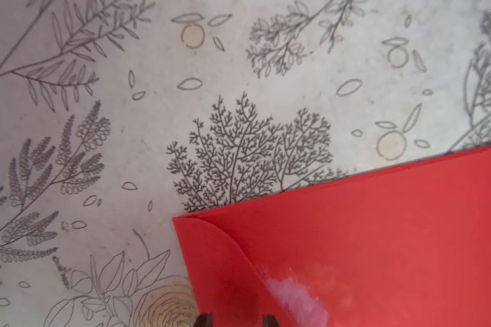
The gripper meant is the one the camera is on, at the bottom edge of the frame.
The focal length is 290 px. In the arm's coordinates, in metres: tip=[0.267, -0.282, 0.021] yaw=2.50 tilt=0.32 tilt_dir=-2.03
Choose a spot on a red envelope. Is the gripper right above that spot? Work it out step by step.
Red envelope: pixel (371, 257)
Going straight down, the gripper lands at: (245, 303)
Error right in the picture ≈ 0.044 m
Error up in the picture ≈ 0.018 m
Picture right, in the arm's axes = (cos(yaw), sin(yaw)) = (cos(2.50), sin(2.50)) = (-0.801, 0.598)
Picture up, in the arm's axes = (-sin(yaw), cos(yaw)) = (-0.598, -0.801)
Move = error right × picture right + error up × picture up = 0.044 × (-0.801, 0.598) + 0.018 × (-0.598, -0.801) = (-0.046, 0.012) m
Goal = tip + move = (0.267, -0.282) + (-0.046, 0.012) = (0.221, -0.270) m
Length of the move = √((-0.046)² + 0.012²) = 0.048 m
Lined up (within 0.02 m)? 0.048 ≥ 0.02, so no
